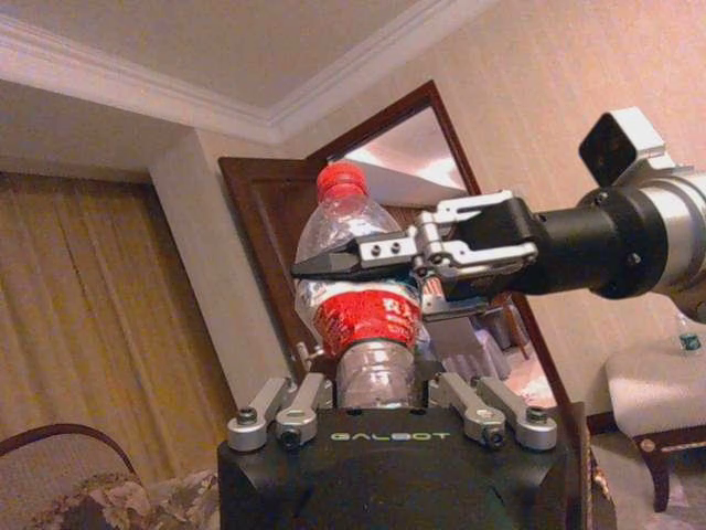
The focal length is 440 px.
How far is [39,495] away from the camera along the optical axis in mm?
1338

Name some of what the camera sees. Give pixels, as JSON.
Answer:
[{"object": "bottle", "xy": [355, 315]}]

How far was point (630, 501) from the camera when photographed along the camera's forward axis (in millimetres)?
1614

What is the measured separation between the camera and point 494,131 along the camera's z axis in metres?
2.291

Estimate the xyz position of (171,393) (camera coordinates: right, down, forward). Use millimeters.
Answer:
(-1069, 723, 2516)

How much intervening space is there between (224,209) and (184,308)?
2.988ft

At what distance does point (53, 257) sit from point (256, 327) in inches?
44.46

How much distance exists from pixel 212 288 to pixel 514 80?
6.325 feet

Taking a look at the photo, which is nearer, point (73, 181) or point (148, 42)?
point (148, 42)

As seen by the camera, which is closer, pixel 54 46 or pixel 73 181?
pixel 54 46

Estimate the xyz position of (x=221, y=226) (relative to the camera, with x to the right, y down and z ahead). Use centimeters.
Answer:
(-70.1, -22.4, 227.2)

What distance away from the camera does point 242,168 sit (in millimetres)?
2238

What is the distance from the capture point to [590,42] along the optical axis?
2.032 meters

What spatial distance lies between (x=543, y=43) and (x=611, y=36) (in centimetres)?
29.4

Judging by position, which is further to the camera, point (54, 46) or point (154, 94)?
point (154, 94)

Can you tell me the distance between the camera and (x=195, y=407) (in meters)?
2.608

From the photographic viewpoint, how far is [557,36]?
6.870ft

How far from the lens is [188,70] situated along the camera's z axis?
2.206m
